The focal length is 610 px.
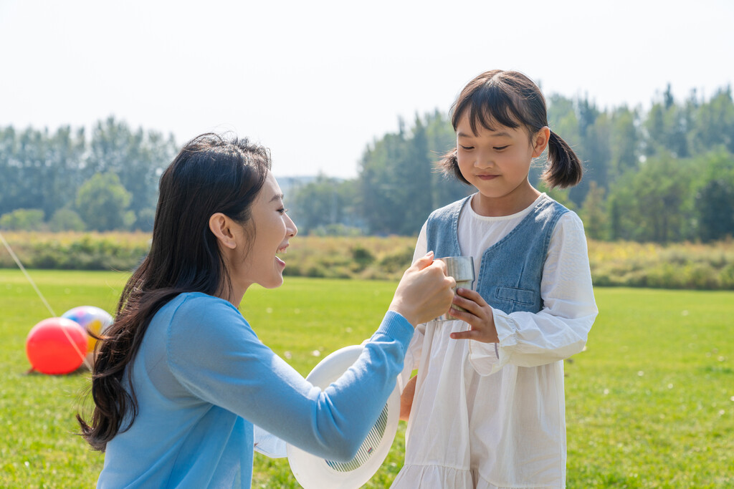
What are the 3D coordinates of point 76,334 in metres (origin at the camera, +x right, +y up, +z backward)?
(-3.61, -1.12, -7.58)

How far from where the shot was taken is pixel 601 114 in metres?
76.1

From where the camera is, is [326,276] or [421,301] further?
[326,276]

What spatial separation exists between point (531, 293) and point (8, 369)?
8.33 m

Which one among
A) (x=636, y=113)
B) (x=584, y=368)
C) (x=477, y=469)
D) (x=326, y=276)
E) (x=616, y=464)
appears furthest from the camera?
(x=636, y=113)

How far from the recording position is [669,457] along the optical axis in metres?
5.00

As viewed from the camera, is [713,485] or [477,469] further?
[713,485]

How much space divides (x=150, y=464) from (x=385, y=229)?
60238 millimetres

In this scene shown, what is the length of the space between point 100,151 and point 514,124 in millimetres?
74302

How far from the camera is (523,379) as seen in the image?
205 cm

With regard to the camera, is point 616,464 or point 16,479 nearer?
point 16,479

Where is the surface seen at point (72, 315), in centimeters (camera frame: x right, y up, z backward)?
(-395, -95, -820)

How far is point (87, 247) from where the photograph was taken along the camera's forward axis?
33.9 m

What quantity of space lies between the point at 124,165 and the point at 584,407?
7004cm

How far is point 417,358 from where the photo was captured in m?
2.31

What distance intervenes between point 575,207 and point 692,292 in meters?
30.5

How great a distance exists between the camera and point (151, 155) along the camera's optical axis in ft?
229

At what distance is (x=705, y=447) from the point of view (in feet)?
17.4

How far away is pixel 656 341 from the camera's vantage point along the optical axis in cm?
1213

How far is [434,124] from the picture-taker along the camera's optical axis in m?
66.9

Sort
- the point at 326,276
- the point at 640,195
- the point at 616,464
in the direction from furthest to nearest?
the point at 640,195, the point at 326,276, the point at 616,464

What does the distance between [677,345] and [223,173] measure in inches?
471

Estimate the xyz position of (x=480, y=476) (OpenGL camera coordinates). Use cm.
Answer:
(37, -75, -198)
